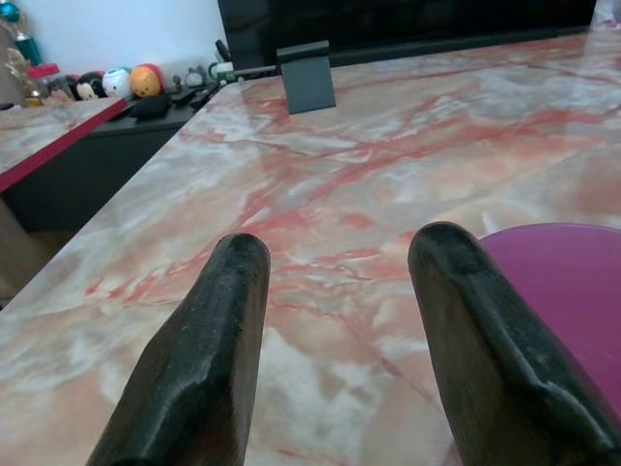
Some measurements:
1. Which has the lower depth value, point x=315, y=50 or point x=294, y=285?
Point x=294, y=285
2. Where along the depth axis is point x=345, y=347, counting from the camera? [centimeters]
20.1 cm
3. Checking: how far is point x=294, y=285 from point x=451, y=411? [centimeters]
16.8 cm
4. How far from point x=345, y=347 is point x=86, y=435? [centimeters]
12.8 cm
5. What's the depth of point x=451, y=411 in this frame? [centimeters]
8.3 cm
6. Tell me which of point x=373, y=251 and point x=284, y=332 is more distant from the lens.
Point x=373, y=251
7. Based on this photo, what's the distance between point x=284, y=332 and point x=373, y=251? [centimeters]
8.3 cm
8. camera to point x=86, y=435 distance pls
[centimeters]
18.3 cm
